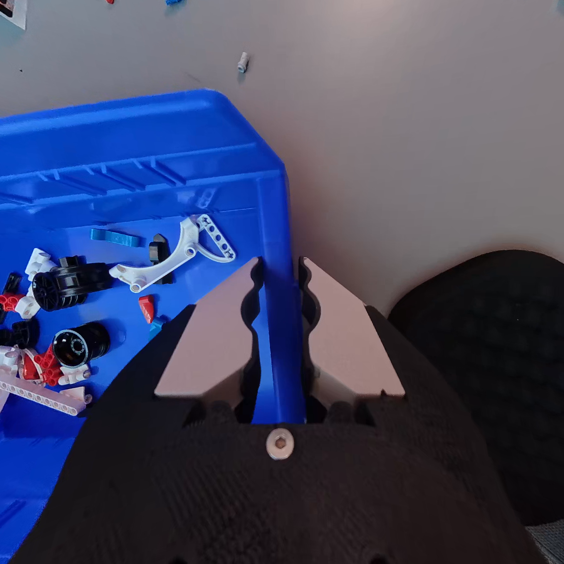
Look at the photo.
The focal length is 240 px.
[INFO] camera depth of the spot at pixel 270,125 (m): 0.17
[INFO] line length the spot at pixel 129,185 to the spot at pixel 81,281 (m): 0.09
[INFO] direct distance the spot at pixel 472,299–the spot at pixel 270,125 (m): 0.18
[INFO] lens-to-spot at pixel 472,299 distance (m): 0.15
[INFO] depth to the spot at pixel 129,185 (m): 0.13
